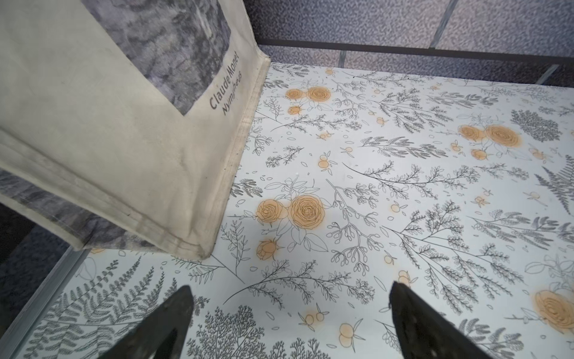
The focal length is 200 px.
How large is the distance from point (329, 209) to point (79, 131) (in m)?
0.208

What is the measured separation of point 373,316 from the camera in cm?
16.8

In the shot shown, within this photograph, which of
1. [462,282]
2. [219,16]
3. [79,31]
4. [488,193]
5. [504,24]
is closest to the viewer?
[79,31]

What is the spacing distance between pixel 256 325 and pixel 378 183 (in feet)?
0.608

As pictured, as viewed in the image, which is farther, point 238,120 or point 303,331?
point 238,120

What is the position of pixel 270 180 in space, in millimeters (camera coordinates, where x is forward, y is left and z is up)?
(244, 23, -2)

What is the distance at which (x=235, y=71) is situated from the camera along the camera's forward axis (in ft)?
0.871

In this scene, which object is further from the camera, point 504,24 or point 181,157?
point 504,24

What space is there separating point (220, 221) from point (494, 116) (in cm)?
40.5

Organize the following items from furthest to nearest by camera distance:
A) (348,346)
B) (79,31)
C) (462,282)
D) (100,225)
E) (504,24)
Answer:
(504,24) → (100,225) → (462,282) → (348,346) → (79,31)

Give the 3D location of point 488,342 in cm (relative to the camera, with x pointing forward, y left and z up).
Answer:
(15.7, -15.5, -12.0)

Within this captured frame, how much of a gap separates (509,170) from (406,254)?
0.180 m

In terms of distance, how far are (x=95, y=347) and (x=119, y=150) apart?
0.149m

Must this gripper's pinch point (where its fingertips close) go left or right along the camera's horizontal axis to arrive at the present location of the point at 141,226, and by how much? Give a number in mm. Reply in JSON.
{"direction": "left", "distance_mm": 116}

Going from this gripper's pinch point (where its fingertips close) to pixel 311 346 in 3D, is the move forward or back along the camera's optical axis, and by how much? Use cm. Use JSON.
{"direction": "forward", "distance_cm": 6.3}

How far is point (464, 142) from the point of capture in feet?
0.890

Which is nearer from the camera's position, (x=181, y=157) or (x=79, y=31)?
(x=79, y=31)

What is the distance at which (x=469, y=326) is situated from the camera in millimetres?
163

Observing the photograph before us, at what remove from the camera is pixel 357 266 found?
18.9 cm

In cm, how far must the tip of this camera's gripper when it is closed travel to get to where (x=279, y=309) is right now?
9.4

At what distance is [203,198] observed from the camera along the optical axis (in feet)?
0.682

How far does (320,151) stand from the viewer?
266 millimetres

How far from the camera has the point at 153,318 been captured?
7.3 centimetres

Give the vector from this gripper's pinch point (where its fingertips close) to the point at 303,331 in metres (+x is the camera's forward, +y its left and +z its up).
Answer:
(0.068, -0.011, -0.066)

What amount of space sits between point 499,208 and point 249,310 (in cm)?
27.7

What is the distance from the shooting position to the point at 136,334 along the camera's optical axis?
66mm

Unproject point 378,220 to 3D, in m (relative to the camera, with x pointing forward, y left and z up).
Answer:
(0.213, -0.094, -0.042)
